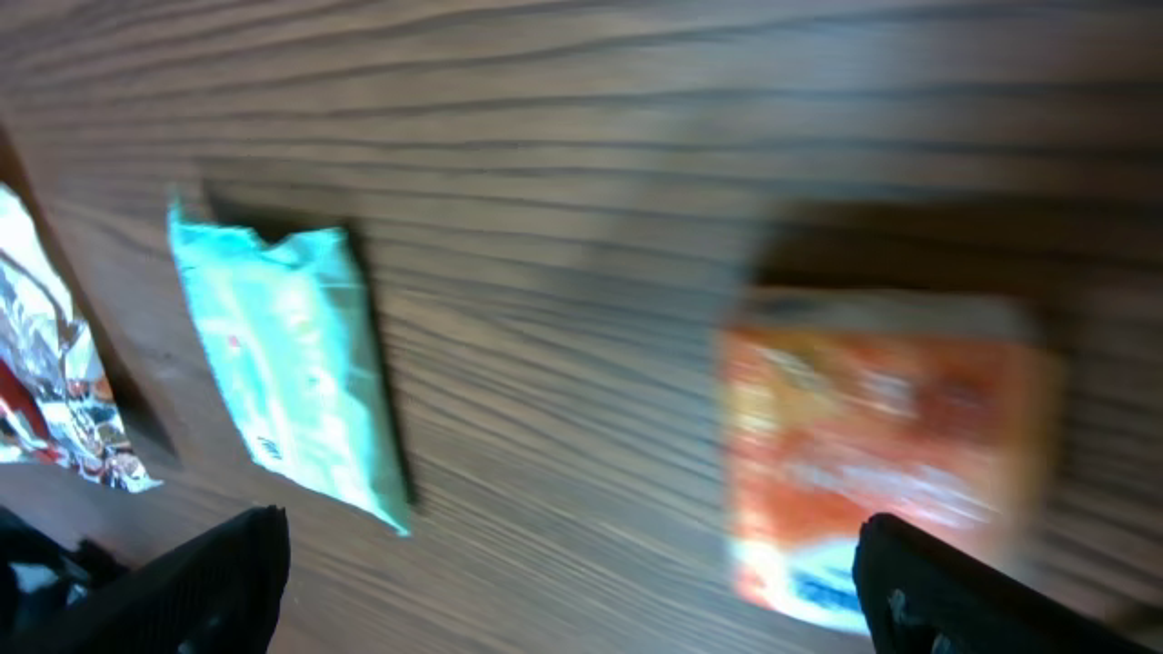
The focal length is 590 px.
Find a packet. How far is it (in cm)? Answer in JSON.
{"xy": [891, 382], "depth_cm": 10.3}
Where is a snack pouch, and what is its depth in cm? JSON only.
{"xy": [277, 297], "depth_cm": 17.8}
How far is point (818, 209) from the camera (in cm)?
11.7
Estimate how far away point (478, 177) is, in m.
0.15
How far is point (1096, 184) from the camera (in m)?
0.10
